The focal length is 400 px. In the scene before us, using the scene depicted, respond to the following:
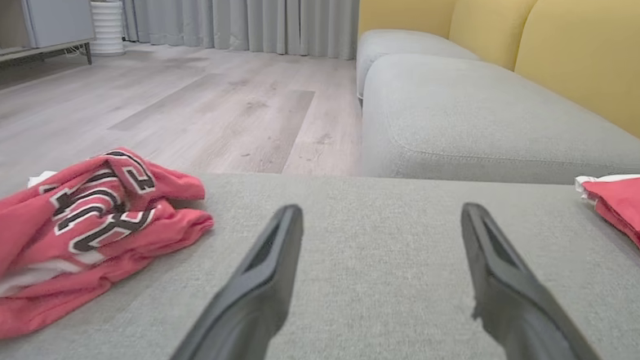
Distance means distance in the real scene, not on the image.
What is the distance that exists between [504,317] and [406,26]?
299.0 centimetres

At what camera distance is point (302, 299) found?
0.856 feet

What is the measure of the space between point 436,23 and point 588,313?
9.148ft

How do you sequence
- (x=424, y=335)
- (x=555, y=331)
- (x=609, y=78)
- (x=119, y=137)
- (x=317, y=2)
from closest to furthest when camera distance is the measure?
(x=555, y=331) → (x=424, y=335) → (x=609, y=78) → (x=119, y=137) → (x=317, y=2)

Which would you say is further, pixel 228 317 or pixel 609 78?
pixel 609 78

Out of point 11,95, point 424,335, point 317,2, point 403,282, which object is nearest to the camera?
point 424,335

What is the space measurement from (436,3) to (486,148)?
2.354 metres

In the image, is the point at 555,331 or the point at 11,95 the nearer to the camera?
the point at 555,331

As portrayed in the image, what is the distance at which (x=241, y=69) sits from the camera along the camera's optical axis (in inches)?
114.74

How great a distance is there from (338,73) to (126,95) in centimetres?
142.1

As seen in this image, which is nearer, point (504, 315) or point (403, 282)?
point (504, 315)

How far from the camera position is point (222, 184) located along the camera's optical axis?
43.4 centimetres

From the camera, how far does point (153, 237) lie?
289 mm

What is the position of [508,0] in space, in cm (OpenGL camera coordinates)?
(83.0, 80.0, -166.5)

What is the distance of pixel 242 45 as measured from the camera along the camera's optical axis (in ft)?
12.139

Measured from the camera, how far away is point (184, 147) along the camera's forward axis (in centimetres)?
153.9

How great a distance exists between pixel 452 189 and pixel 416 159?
0.240 metres

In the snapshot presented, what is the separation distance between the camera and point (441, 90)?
0.925 m

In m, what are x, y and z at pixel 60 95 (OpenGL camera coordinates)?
(-1.248, 0.411, -2.098)

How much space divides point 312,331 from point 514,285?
18.4 cm

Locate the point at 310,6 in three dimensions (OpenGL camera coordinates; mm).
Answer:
(-73, 1513, -3519)

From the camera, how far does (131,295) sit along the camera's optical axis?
10.65 inches

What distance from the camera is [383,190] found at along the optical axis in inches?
16.50
